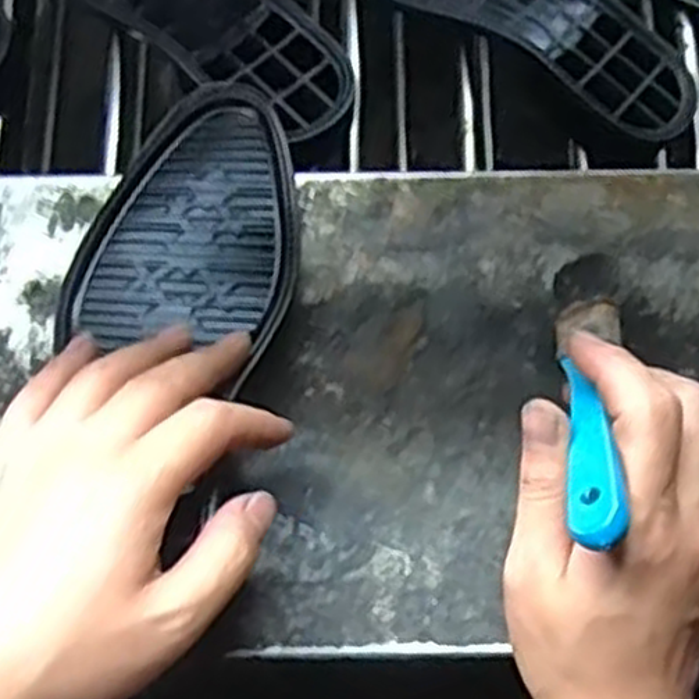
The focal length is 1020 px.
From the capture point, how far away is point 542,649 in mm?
373

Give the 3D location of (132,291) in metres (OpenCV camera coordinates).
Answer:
(-0.098, -0.025, 0.463)

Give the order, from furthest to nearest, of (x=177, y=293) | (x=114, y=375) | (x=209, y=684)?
(x=209, y=684) > (x=177, y=293) > (x=114, y=375)

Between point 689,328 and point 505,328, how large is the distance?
8.5 cm

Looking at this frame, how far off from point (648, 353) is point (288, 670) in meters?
0.597

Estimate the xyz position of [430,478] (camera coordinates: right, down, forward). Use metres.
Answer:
(0.036, 0.058, 0.447)

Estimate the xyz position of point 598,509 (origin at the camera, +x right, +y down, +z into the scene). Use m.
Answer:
(0.084, 0.054, 0.341)

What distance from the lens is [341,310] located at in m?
0.479

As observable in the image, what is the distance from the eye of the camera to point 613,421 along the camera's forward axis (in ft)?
1.189

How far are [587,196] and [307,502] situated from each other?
20.3 centimetres

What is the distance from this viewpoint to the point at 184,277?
46.9 cm

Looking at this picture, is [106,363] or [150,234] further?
[150,234]

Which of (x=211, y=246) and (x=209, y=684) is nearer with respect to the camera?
(x=211, y=246)

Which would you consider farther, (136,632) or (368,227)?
(368,227)

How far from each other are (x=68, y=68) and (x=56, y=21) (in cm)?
3.9

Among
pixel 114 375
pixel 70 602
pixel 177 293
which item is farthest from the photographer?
pixel 177 293

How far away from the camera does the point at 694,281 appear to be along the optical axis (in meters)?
0.486

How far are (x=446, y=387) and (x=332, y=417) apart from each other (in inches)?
2.11

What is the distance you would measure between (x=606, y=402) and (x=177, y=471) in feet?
0.507

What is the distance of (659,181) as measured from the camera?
1.670 ft

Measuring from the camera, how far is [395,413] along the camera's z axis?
0.457 metres

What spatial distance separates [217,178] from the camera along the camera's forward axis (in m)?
0.491

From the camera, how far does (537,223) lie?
19.57 inches
